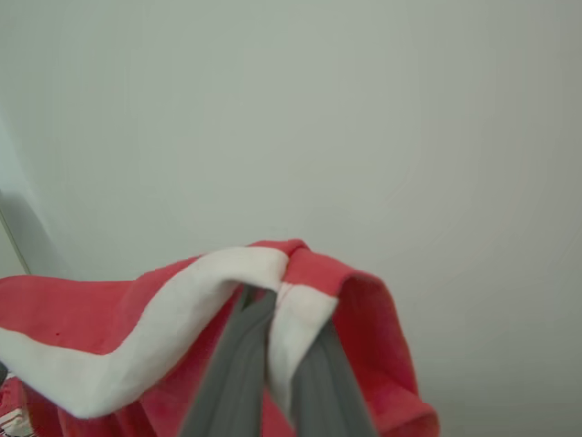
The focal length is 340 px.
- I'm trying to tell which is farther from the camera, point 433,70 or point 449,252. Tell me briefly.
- point 449,252
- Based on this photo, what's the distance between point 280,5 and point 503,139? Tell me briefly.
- About 36.8 centimeters.
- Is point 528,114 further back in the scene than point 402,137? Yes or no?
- No.
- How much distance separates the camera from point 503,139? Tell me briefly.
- Approximately 44.8 centimeters.
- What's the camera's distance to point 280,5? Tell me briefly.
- Close to 49.1 centimeters.
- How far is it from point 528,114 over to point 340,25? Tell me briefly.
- 28.3 centimeters or so.
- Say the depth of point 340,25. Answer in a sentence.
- Its depth is about 49.1 centimeters.
